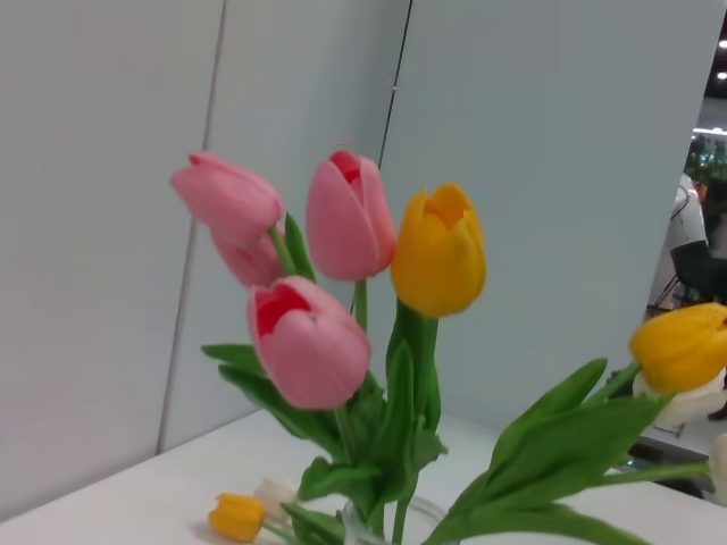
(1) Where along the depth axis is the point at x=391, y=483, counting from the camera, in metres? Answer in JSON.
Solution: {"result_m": 0.287}
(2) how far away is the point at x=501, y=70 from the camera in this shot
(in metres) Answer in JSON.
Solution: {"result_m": 0.952}
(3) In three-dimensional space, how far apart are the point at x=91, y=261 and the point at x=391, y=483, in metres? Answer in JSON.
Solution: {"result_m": 0.386}
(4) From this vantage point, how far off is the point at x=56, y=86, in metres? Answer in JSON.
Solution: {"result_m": 0.505}
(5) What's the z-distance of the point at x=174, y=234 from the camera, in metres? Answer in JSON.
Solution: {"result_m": 0.664}
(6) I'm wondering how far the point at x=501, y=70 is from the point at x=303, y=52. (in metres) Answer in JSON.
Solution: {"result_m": 0.306}
